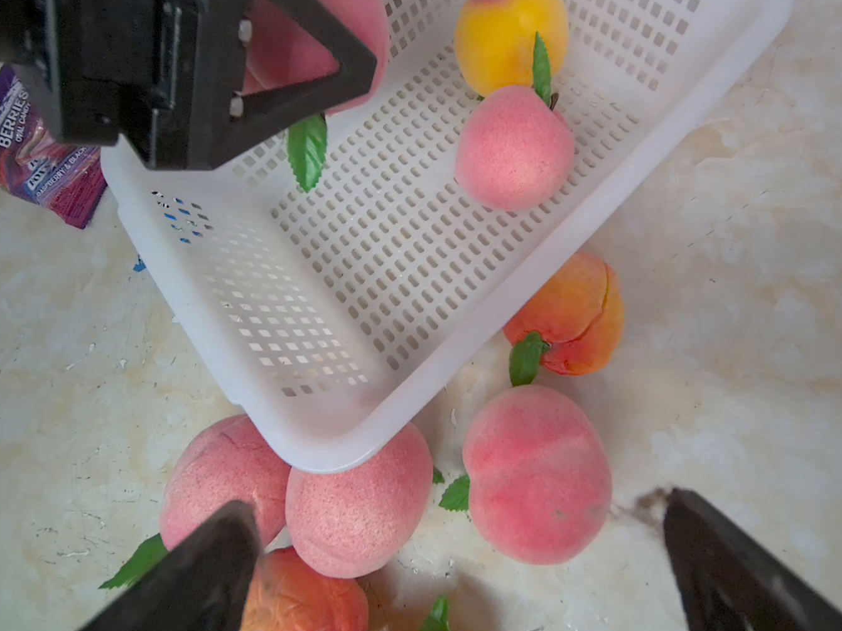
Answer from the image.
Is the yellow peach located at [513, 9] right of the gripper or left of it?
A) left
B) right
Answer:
B
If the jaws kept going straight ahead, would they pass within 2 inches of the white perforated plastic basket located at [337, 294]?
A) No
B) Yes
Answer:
A
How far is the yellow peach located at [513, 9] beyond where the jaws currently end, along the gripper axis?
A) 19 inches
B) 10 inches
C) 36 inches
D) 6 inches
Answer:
B
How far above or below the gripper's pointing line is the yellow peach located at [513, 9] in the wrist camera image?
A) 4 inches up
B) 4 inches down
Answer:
A
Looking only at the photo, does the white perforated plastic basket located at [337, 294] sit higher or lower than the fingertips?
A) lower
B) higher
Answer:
B
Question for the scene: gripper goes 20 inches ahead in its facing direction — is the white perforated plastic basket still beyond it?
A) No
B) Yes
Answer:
A
